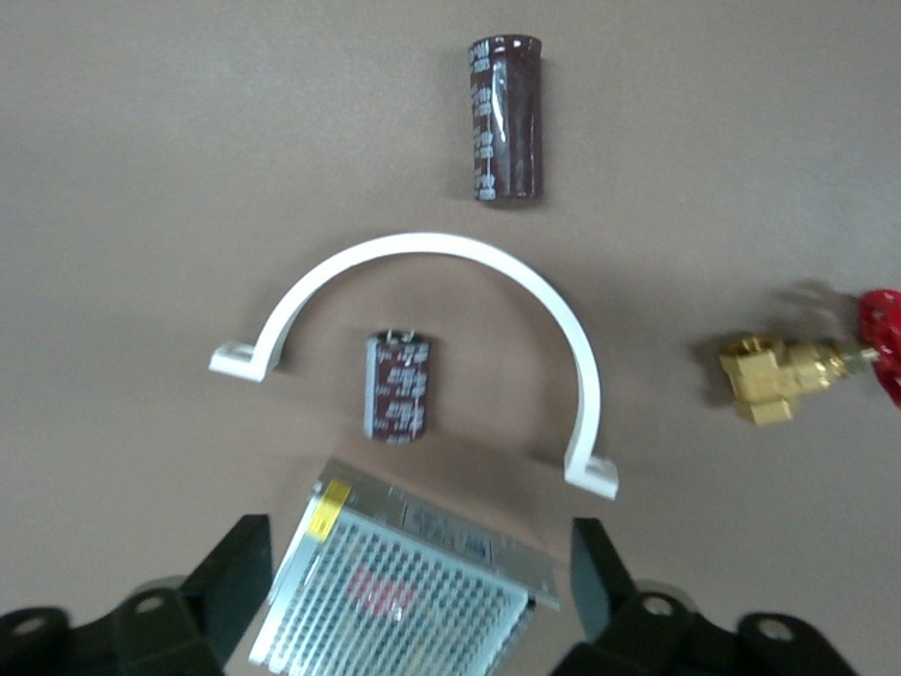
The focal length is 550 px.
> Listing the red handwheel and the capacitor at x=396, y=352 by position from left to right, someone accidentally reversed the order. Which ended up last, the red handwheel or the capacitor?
the capacitor
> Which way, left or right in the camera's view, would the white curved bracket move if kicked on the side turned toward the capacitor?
left
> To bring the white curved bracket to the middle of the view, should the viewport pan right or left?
left
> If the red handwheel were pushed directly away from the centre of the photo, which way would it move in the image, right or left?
right
